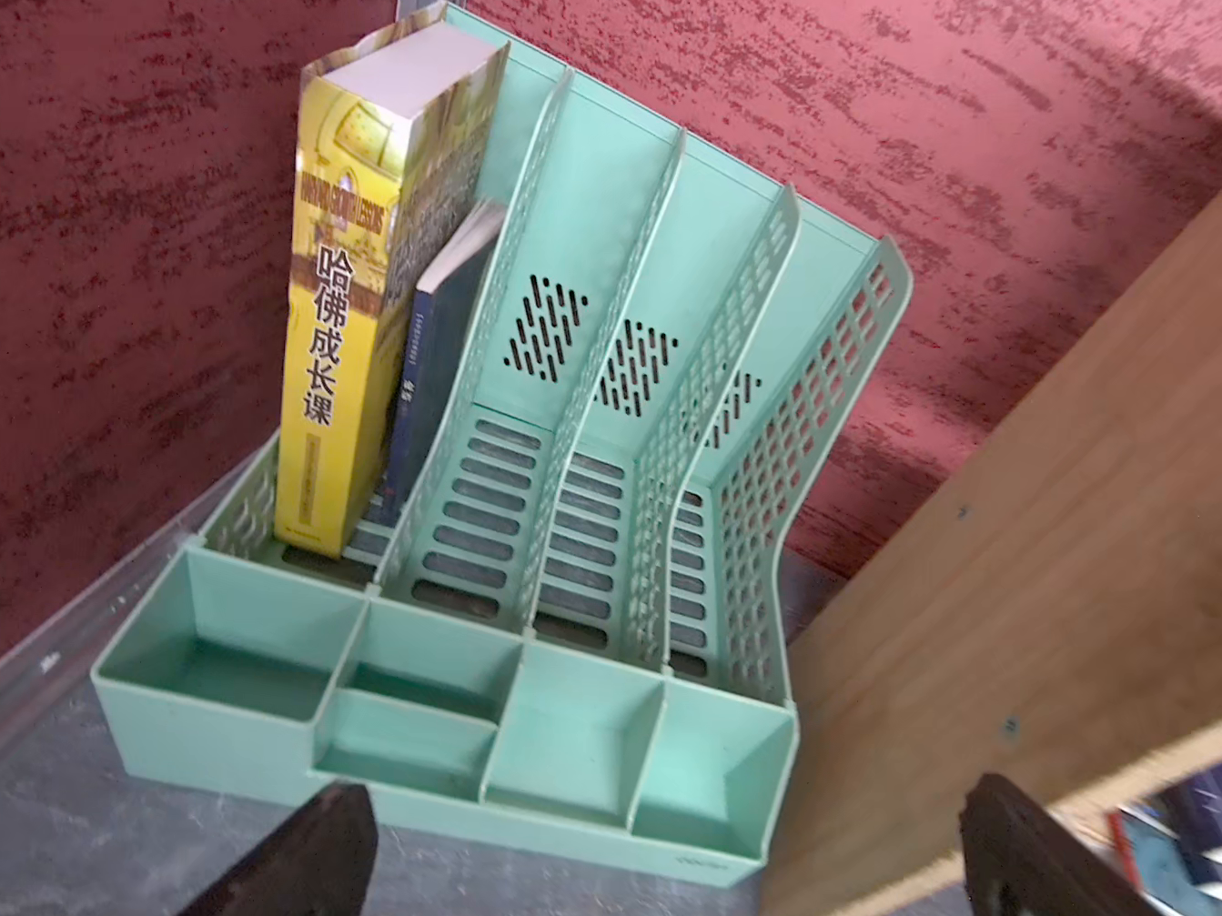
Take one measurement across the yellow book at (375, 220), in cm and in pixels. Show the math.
Real size: about 29.1 cm
Edge pixels: (313, 551), (415, 13)
Apparent size = sqrt((415 - 313)^2 + (551 - 13)^2) = 548 px
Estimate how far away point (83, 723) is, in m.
0.295
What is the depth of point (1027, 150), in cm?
40.1
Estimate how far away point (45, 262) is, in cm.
26.6
